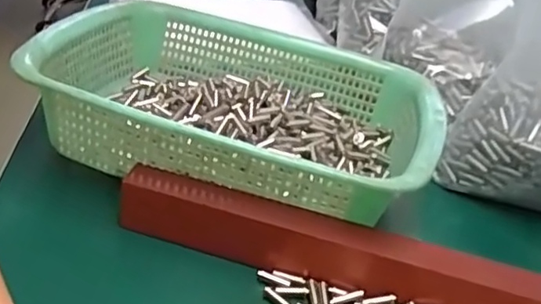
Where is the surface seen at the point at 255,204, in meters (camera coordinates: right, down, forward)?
(-0.010, 0.034, 0.387)

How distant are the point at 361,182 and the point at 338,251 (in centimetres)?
4.6

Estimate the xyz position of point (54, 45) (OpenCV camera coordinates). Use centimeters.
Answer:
(-16.5, -8.1, 45.2)

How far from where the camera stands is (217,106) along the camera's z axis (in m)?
0.448

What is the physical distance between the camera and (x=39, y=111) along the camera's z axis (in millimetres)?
411

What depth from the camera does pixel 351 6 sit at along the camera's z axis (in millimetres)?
686

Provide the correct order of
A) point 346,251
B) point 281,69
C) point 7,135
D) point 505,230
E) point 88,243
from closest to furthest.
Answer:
point 346,251
point 88,243
point 505,230
point 281,69
point 7,135

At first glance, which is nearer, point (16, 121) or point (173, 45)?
point (173, 45)

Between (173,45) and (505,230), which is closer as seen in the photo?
(505,230)

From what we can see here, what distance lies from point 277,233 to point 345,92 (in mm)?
216

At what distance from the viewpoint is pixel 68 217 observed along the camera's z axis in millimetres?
406

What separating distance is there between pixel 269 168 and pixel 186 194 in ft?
0.181

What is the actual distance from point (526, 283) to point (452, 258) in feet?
0.142

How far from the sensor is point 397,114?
1.724ft

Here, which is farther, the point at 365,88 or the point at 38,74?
the point at 365,88

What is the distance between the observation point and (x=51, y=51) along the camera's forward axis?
0.446 metres

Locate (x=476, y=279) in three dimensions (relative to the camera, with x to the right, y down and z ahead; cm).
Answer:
(12.0, 7.5, 36.0)

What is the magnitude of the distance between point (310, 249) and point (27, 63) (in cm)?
22.3

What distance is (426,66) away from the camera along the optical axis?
0.549 m

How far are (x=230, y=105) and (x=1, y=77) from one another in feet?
6.052

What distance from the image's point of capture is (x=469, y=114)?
0.506 meters

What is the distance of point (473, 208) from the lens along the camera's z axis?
0.511 metres

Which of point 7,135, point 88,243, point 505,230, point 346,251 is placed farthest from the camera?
point 7,135
